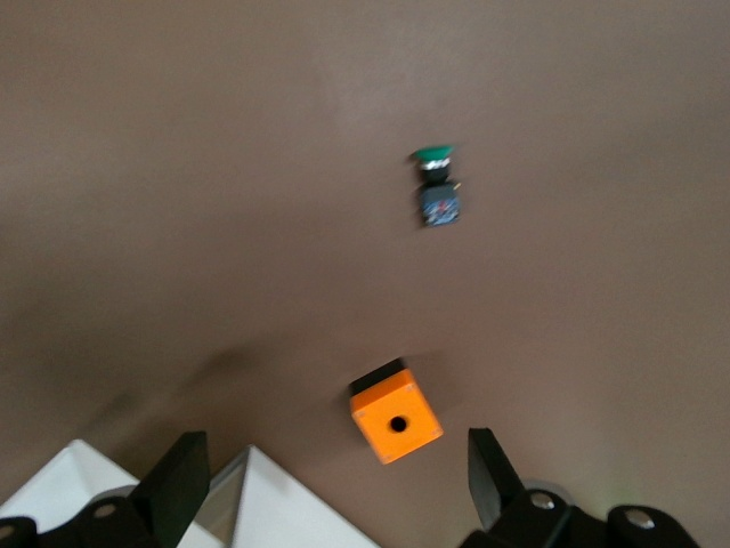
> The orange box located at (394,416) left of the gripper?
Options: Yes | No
No
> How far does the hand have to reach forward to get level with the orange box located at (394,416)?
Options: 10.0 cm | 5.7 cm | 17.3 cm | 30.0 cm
30.0 cm
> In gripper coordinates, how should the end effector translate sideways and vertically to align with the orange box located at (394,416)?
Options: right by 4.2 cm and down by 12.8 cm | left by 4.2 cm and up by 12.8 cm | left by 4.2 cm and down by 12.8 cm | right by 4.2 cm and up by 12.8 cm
right by 4.2 cm and down by 12.8 cm
